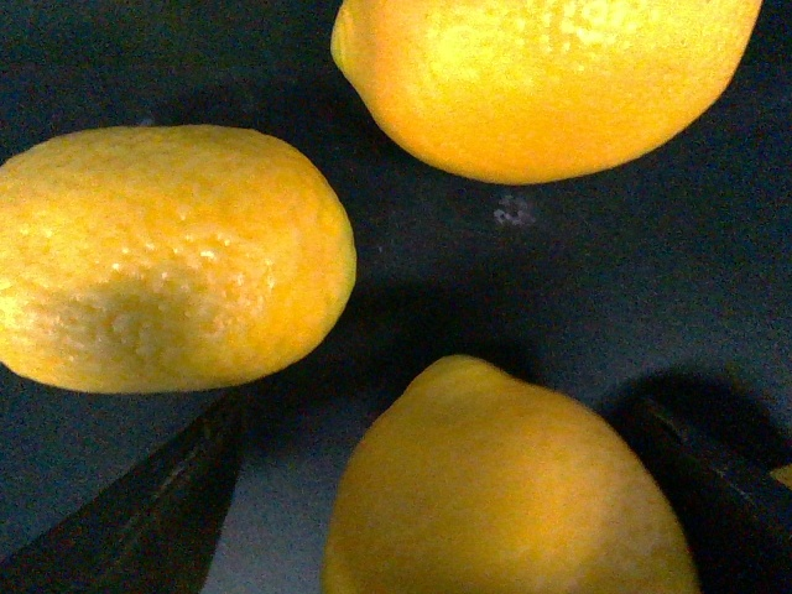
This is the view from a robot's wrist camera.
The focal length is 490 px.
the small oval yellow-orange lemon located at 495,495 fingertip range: 0.034 m
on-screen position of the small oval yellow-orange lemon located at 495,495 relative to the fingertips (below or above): below
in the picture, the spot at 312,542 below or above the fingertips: below
